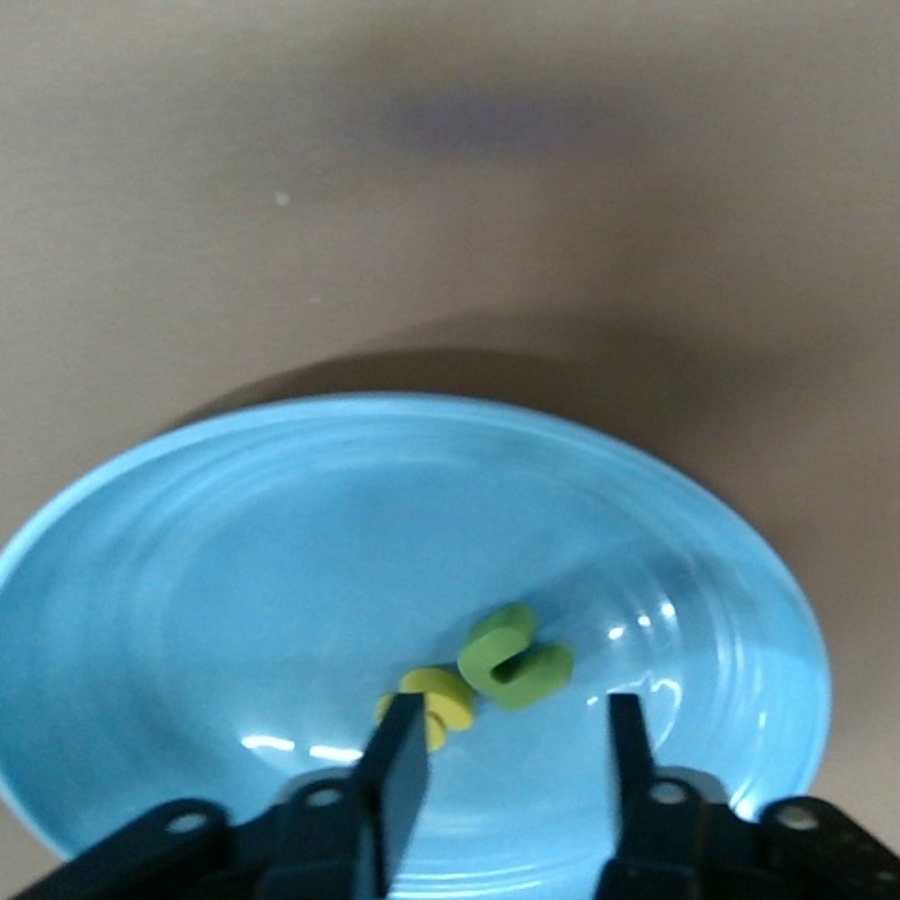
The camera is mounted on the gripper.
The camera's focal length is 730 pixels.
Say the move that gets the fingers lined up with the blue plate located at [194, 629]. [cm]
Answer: Adjust 7.7 centimetres to the left and 2.1 centimetres up.
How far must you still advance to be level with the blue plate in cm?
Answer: Estimated 1.0 centimetres.
